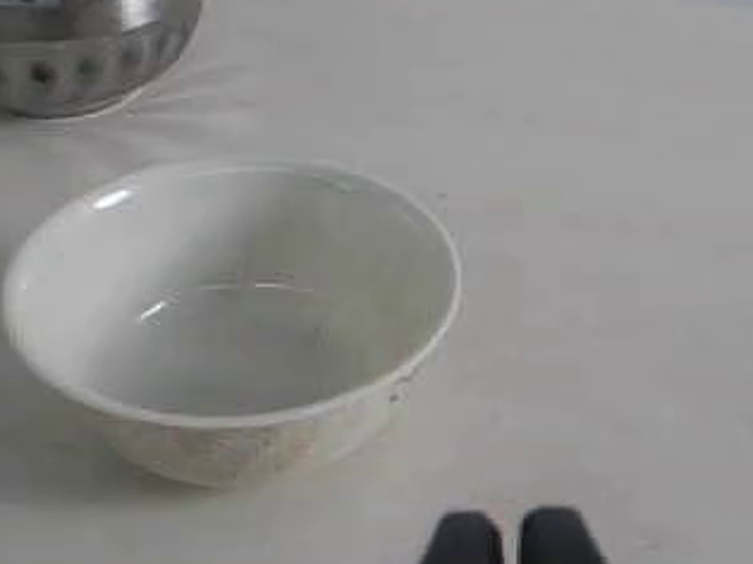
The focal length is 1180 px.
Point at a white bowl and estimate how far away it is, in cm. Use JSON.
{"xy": [233, 316], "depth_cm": 40.0}
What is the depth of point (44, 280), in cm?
34.3
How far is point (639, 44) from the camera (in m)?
0.63
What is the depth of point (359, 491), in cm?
35.3
